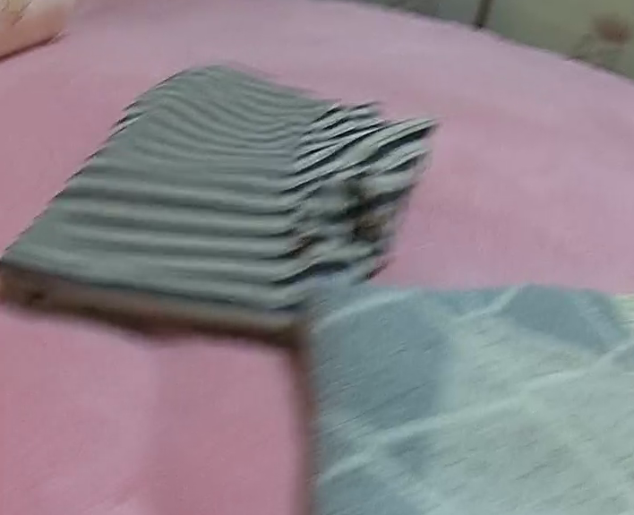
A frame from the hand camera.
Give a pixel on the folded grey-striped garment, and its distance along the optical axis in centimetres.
(221, 198), 31.7 cm
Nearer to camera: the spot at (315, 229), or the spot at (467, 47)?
The spot at (315, 229)
